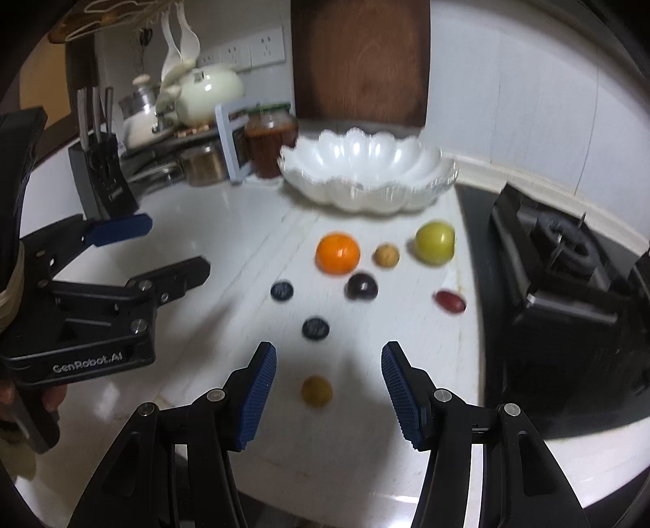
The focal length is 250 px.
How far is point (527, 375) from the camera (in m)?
0.157
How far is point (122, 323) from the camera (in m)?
0.073
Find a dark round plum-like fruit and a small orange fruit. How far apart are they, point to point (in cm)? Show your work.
Dark round plum-like fruit: at (315, 329), depth ≈ 20.3 cm
Small orange fruit: at (337, 252), depth ≈ 24.3 cm
Gap in the image plane ≈ 7.0 cm
Depth gap = 24.3 - 20.3 = 4.0 cm
Distance = sqrt(gap in the image plane^2 + depth gap^2) = sqrt(7.0^2 + 4.0^2) = 8.1 cm
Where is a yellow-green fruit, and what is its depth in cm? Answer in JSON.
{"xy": [434, 239], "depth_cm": 23.9}
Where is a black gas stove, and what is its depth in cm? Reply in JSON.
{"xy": [533, 284], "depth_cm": 19.8}
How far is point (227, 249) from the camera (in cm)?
30.7
